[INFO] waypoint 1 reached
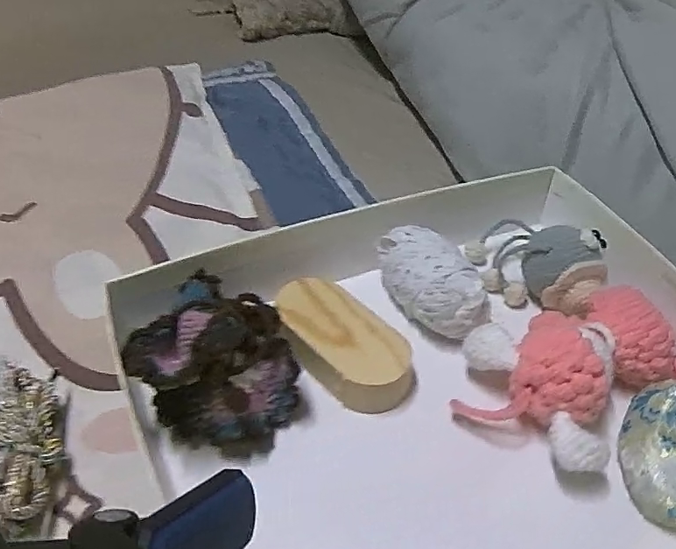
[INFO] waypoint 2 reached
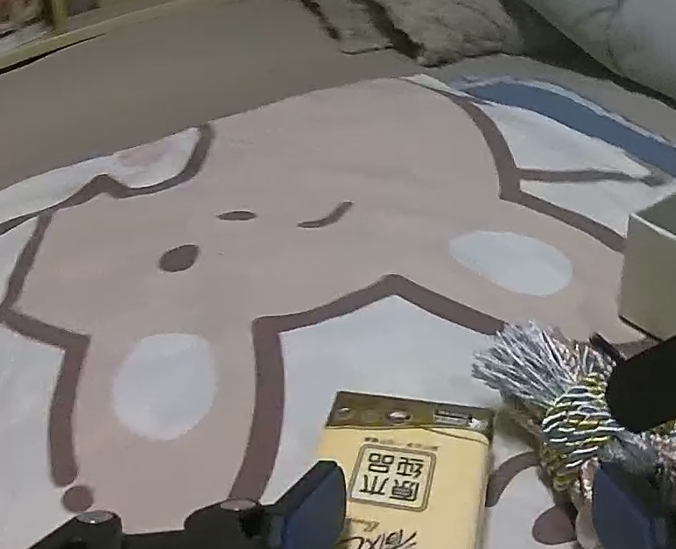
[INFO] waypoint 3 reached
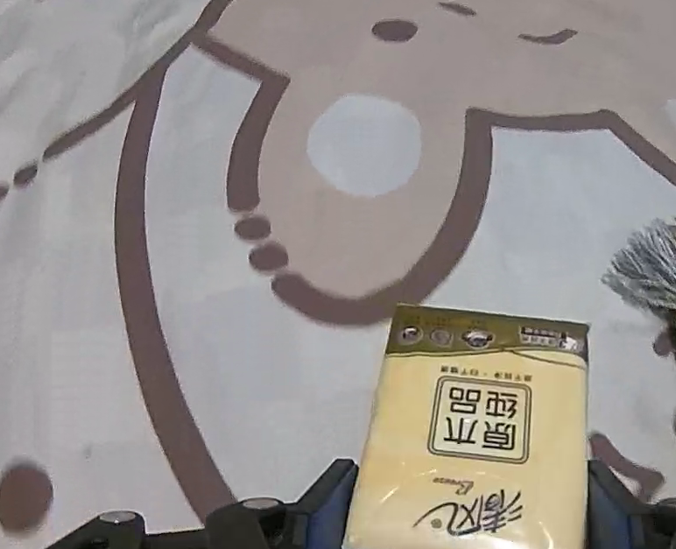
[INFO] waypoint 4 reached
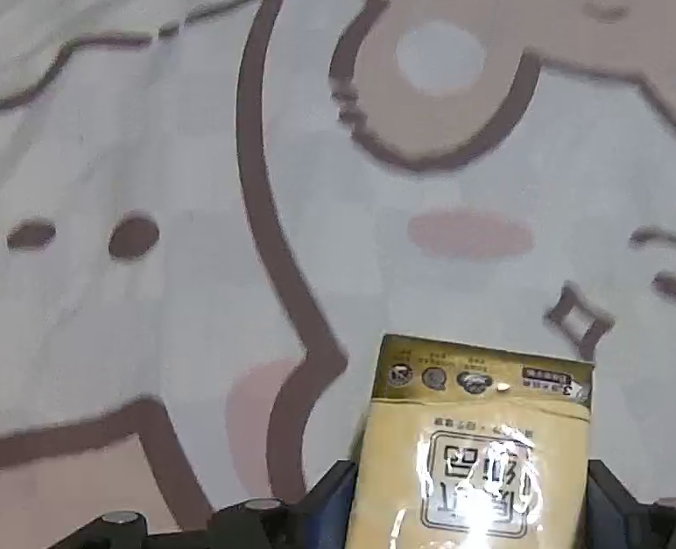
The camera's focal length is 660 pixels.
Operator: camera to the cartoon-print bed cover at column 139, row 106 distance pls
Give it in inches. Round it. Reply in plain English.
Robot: The depth is 11 inches.
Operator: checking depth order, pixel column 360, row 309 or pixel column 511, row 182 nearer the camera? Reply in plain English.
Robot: Pretty sure it's pixel column 360, row 309.
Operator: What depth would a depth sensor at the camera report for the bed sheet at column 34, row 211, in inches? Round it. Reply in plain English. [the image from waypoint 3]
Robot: Roughly 9 inches from the viewpoint.
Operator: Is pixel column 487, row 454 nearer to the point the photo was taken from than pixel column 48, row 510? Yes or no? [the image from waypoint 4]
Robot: yes
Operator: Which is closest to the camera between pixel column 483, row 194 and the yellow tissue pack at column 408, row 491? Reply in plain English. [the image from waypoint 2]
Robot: The yellow tissue pack at column 408, row 491, it seems.
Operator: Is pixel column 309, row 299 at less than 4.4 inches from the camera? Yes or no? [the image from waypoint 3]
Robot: no
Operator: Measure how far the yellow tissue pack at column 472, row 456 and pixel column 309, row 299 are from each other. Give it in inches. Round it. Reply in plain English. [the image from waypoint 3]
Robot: Approximately 3 inches.
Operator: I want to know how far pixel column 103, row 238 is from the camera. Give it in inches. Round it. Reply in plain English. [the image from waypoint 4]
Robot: Estimated at 9 inches.
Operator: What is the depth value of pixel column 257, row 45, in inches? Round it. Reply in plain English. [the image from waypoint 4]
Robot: Pixel column 257, row 45 sits about 12 inches away.
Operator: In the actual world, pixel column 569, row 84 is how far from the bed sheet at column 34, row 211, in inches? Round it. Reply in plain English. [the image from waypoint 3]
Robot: Close to 9 inches.
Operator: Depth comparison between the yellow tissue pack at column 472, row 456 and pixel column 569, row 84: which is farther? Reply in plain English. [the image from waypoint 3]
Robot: That would be pixel column 569, row 84.
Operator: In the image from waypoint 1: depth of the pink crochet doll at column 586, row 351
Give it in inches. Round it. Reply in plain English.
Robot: The pink crochet doll at column 586, row 351 sits about 12 inches away.
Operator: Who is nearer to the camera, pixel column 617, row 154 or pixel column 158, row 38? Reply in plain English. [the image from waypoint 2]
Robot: Pixel column 617, row 154 is nearer the lens.
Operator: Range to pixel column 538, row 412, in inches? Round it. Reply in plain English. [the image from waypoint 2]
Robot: Close to 8 inches.
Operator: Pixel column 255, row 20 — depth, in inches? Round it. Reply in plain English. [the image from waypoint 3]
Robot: Maybe 13 inches.
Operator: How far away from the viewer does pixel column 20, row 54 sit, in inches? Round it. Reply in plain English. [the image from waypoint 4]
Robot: Maybe 12 inches.
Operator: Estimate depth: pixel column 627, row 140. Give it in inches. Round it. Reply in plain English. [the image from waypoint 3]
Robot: 10 inches from the camera.
